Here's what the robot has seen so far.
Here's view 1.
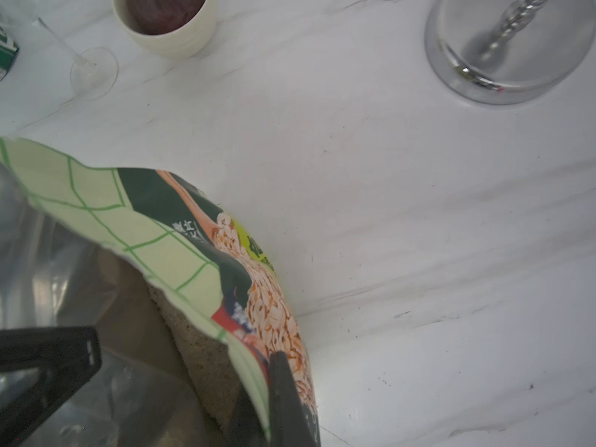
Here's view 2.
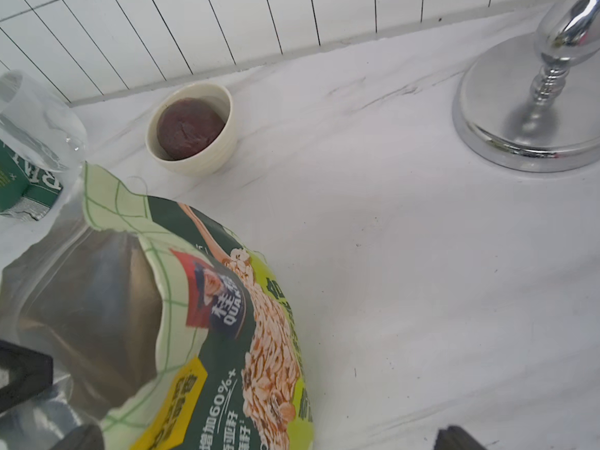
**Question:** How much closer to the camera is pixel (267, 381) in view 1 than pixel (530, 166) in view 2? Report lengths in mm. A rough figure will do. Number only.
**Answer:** 273

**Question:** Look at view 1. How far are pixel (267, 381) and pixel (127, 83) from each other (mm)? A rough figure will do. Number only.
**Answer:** 379

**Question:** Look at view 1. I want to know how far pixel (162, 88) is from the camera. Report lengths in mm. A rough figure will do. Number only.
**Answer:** 300

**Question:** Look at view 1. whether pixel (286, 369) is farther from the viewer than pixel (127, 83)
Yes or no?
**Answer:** No

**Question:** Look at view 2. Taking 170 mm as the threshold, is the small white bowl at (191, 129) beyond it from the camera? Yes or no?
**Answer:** Yes

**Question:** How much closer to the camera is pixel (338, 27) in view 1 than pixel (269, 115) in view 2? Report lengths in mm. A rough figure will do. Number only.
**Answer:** 154

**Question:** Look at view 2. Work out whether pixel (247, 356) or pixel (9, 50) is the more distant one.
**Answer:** pixel (9, 50)

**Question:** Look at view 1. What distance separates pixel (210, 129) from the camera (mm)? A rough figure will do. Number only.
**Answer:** 293

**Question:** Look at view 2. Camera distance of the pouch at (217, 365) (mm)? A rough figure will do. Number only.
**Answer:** 150

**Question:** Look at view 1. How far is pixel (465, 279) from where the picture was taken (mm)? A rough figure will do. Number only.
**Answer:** 271

